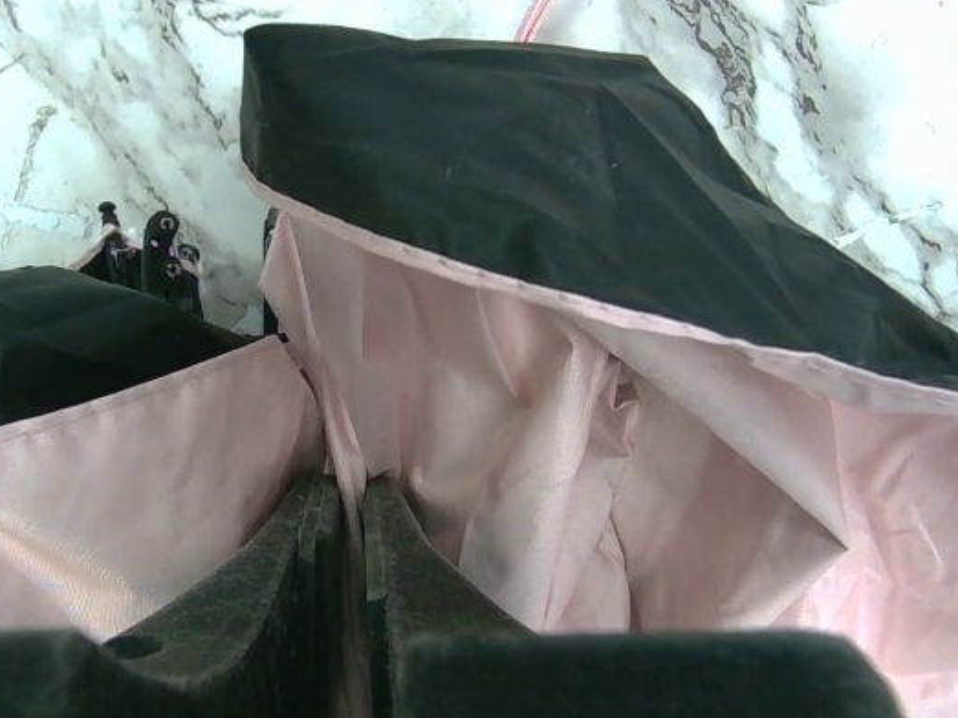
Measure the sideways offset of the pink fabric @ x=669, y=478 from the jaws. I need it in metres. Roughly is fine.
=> right by 0.05
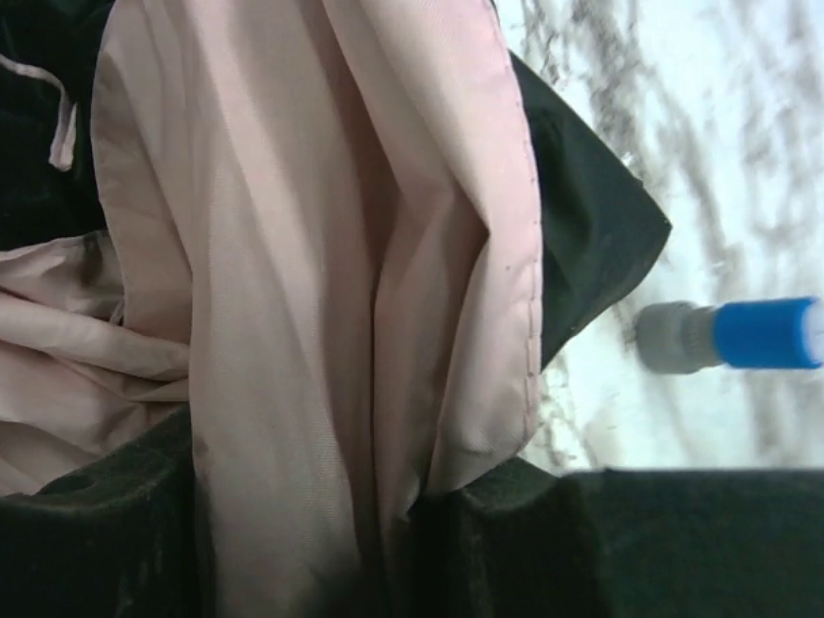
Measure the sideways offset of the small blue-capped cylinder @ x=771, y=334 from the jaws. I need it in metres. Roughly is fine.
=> right by 0.17
